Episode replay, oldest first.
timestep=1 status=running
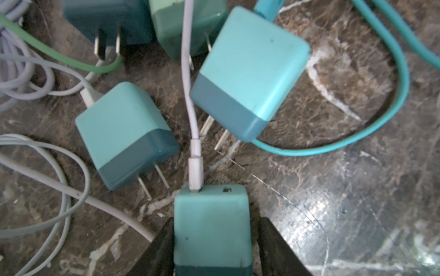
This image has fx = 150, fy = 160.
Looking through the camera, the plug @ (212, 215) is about 8 cm away.
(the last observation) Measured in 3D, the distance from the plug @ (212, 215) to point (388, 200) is 11 cm.
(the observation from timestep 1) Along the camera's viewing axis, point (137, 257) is 11 cm out.
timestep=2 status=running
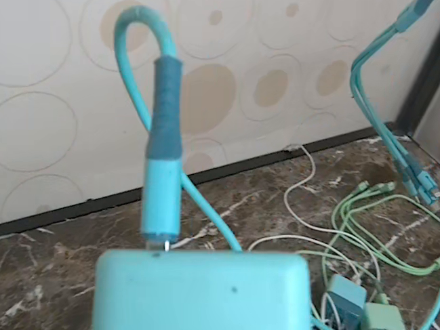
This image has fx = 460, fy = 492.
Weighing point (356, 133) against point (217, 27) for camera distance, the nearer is point (217, 27).
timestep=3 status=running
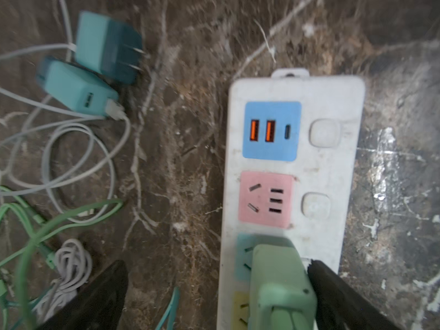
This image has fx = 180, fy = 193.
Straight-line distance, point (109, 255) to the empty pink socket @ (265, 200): 19 cm.
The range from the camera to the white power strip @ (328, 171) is 11 cm.
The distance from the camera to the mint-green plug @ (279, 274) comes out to 9 cm.
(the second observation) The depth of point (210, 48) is 57 cm.
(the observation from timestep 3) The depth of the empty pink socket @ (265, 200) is 12 cm.
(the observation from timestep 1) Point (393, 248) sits 9 cm from the camera.
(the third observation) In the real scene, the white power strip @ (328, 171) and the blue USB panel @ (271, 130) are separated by 4 cm, point to point.
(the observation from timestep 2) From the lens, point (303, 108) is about 73 cm away.
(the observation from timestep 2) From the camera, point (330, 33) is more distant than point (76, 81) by 15 cm.
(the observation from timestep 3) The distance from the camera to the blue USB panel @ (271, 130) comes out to 12 cm.
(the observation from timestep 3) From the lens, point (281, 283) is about 8 cm away.
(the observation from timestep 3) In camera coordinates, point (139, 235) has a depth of 19 cm.
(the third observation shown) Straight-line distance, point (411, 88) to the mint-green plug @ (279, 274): 14 cm.
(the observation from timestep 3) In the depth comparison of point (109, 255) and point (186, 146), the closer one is point (186, 146).
